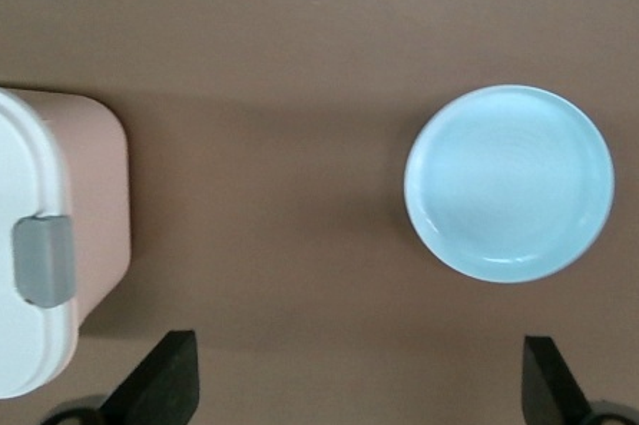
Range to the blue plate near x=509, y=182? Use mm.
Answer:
510 mm from the camera.
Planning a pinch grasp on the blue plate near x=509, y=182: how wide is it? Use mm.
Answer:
About 186 mm, judging by the image.
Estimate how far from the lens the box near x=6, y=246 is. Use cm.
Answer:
It's 37.7 cm away.
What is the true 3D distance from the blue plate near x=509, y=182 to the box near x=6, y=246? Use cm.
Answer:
roughly 39.5 cm
